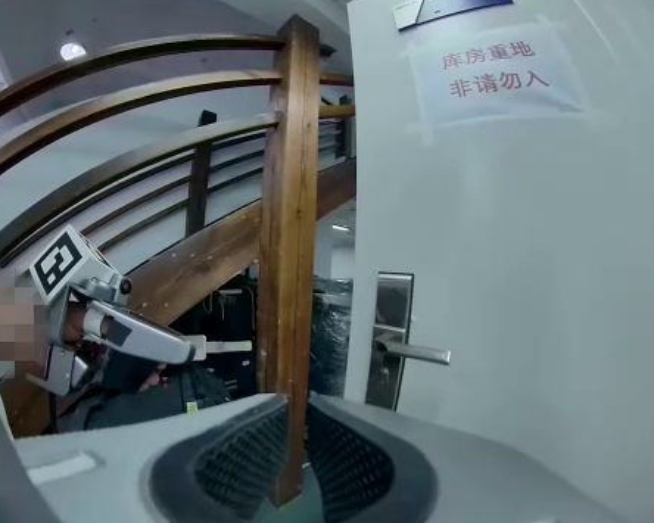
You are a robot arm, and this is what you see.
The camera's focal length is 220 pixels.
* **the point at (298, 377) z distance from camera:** 76 centimetres
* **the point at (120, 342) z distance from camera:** 13 centimetres
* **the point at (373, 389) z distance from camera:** 42 centimetres
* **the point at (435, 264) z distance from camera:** 38 centimetres
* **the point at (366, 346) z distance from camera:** 45 centimetres
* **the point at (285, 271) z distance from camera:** 72 centimetres
